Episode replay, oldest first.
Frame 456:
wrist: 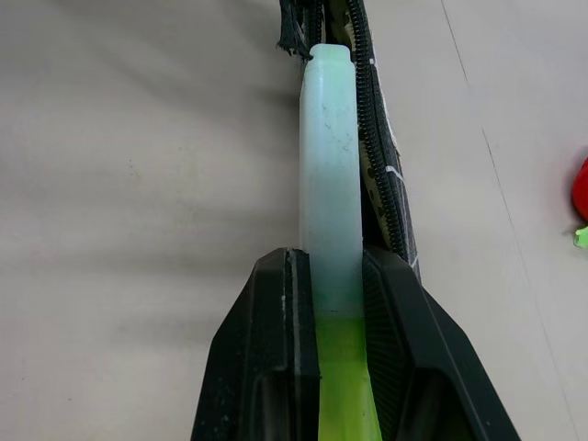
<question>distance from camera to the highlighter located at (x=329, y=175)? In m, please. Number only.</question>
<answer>0.089</answer>
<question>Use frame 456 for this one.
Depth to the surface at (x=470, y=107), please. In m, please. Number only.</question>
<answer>0.320</answer>
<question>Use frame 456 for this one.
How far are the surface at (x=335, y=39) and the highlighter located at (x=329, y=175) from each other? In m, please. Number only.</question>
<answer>0.059</answer>
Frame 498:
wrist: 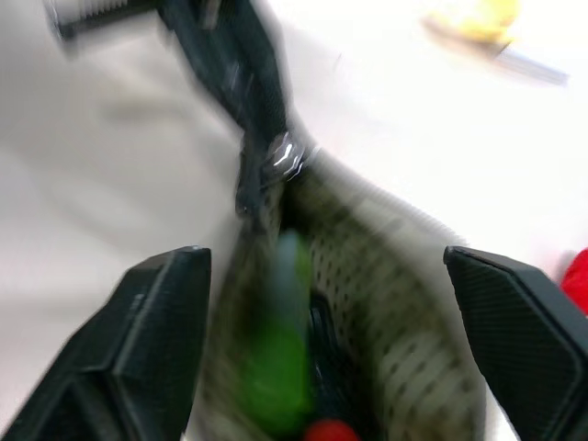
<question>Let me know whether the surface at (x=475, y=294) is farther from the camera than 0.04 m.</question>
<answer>yep</answer>
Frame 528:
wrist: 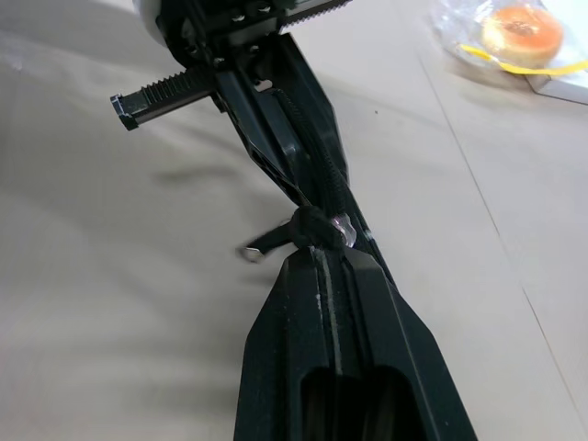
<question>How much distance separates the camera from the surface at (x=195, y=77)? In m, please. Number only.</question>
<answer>0.152</answer>
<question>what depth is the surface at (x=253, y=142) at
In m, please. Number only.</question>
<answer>0.136</answer>
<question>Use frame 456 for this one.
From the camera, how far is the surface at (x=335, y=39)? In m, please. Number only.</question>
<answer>0.121</answer>
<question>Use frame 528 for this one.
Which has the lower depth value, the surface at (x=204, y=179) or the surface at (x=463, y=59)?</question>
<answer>surface at (x=204, y=179)</answer>
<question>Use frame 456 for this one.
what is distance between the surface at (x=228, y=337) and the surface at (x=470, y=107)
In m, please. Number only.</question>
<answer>0.331</answer>
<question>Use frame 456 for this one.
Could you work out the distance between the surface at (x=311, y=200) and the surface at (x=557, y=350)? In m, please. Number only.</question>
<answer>0.303</answer>
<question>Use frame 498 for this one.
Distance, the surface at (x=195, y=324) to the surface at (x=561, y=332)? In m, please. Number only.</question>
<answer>0.071</answer>
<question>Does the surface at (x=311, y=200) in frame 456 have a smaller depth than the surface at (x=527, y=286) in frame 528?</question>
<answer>yep</answer>
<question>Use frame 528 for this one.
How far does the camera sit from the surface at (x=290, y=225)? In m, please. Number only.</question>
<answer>0.106</answer>
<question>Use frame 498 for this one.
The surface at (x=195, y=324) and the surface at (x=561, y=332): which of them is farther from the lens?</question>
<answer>surface at (x=195, y=324)</answer>
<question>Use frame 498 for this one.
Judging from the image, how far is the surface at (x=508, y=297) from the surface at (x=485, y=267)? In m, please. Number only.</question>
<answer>0.010</answer>
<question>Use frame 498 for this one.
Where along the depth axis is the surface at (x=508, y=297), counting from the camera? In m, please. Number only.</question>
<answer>0.072</answer>
